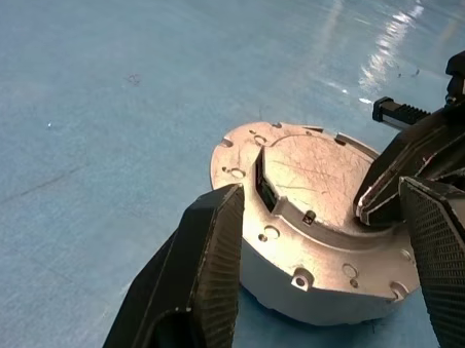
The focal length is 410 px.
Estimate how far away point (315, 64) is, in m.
0.349
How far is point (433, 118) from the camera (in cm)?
16.6
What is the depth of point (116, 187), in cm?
17.7
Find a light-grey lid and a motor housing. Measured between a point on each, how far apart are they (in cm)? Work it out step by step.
Light-grey lid: pixel (310, 170), depth ≈ 15.5 cm
Motor housing: pixel (299, 278), depth ≈ 12.7 cm
Difference across the image ≈ 3.2 cm
Depth difference = 15.5 - 12.7 = 2.8 cm
Straight-line distance = √(difference across the image² + depth difference²) = √(3.2² + 2.8²) = 4.3 cm
